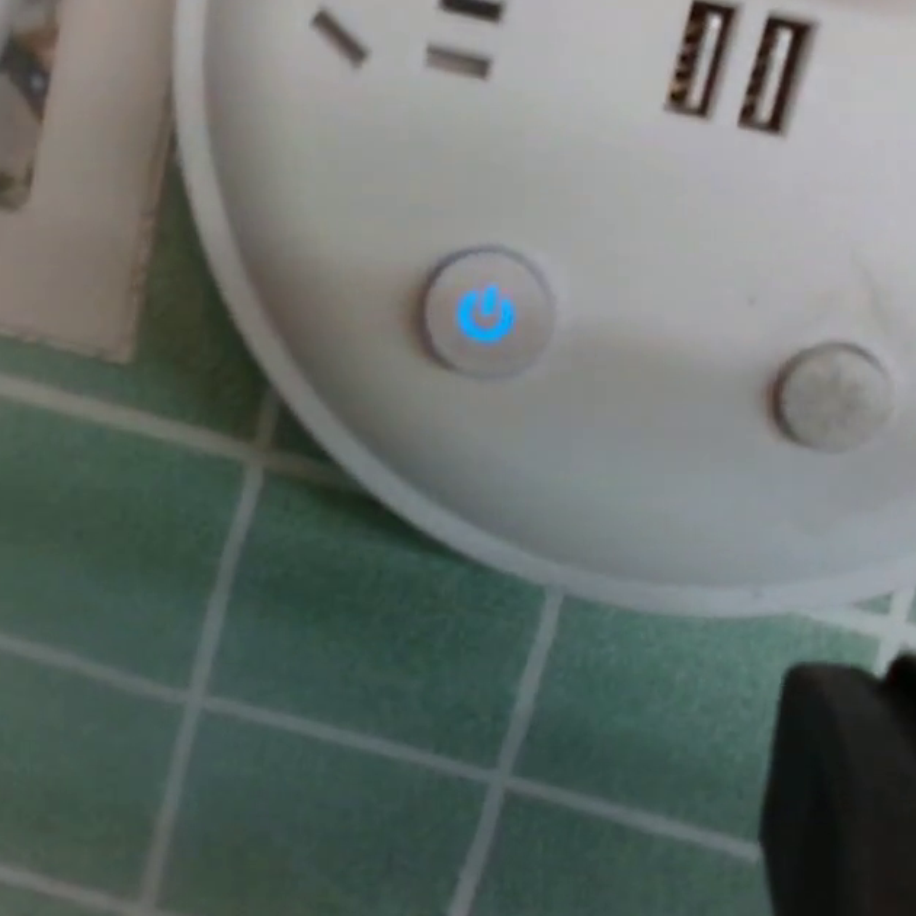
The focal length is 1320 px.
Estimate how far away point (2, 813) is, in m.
0.205
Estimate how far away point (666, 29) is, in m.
0.152
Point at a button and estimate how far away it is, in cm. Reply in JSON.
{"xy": [487, 295], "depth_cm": 15.6}
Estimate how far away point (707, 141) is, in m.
0.153
